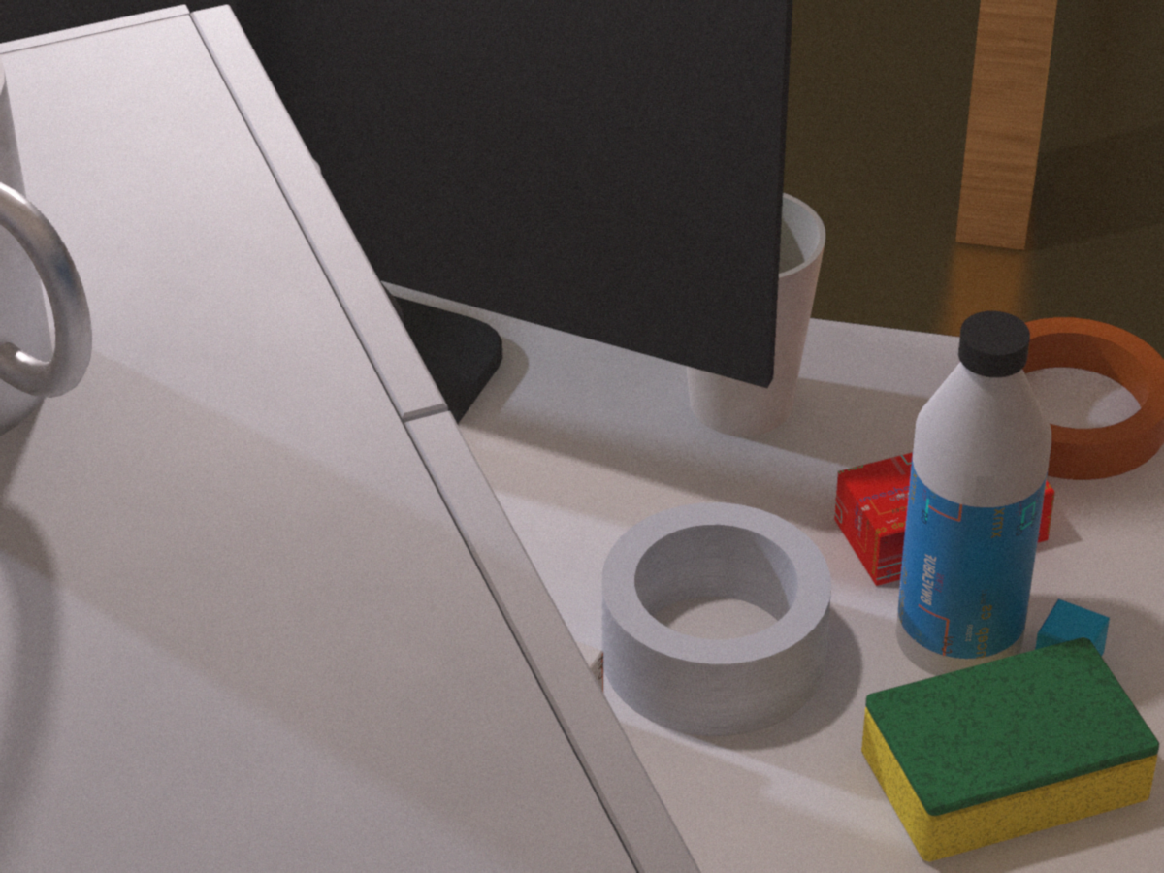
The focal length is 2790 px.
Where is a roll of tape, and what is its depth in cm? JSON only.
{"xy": [715, 669], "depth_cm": 125.3}
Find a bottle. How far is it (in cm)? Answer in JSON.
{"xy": [974, 504], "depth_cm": 123.3}
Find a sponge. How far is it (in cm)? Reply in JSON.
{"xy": [1008, 748], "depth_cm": 122.6}
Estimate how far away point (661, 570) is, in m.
1.33
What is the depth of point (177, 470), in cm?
78.7
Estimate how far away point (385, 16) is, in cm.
127.2
